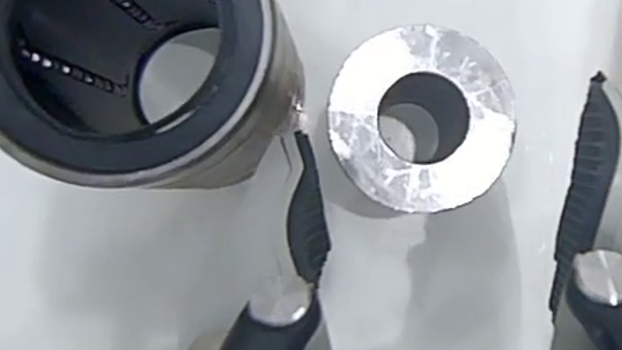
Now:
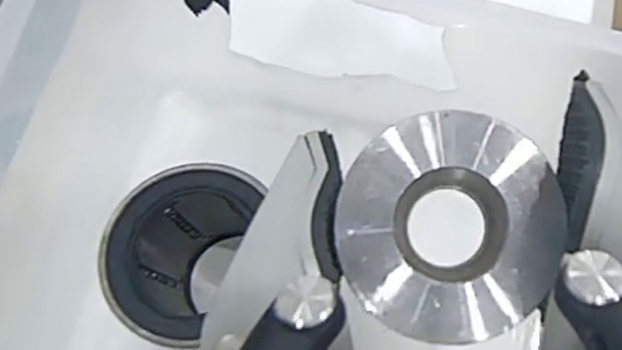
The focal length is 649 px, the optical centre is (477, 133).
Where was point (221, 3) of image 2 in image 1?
out of view
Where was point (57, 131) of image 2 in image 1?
out of view
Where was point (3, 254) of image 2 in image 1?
out of view
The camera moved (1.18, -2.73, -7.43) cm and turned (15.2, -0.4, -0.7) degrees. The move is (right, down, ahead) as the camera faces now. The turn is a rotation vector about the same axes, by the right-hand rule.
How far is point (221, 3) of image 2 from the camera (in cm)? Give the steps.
In image 1: out of view, so can't triangulate
Estimated depth ≈ 20.0 cm
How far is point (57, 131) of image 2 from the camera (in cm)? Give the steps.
In image 1: out of view, so can't triangulate
Estimated depth ≈ 24.8 cm
